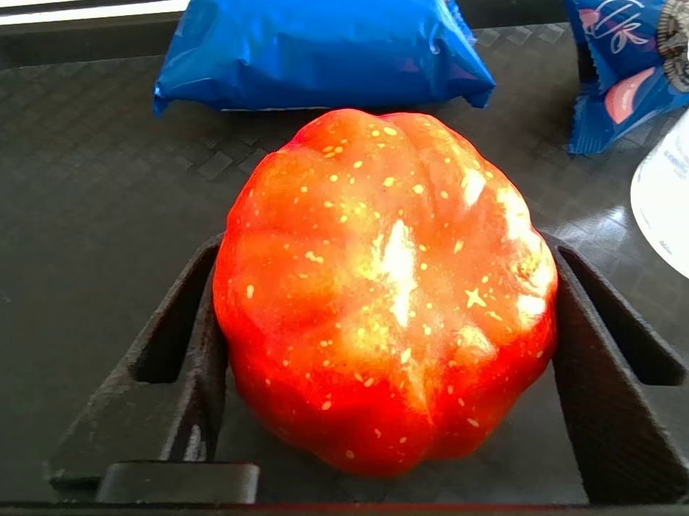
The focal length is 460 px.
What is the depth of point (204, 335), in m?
0.081
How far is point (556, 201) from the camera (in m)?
0.165
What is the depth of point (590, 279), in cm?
9.6
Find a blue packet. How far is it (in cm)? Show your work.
Location: (280, 54)
Opposite edges: (166, 57), (475, 50)
Size in pixels = sqrt((475 - 166)^2 + (57 - 50)^2) = 309 px
True size: about 10.5 cm
Distance from the camera = focal length * true size / size in pixels = 460 * 10.5 / 309 = 15.6 cm
